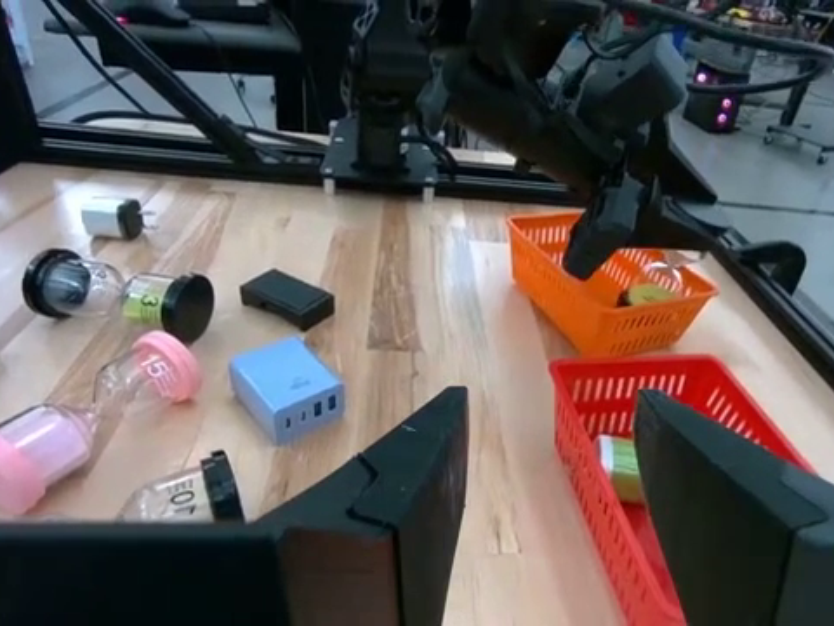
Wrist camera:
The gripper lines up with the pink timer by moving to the left.
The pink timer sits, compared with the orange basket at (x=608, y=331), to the left in the photo.
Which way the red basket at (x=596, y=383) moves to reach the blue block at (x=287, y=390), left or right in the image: left.
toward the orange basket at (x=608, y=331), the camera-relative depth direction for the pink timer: farther
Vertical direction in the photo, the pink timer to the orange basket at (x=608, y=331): up.
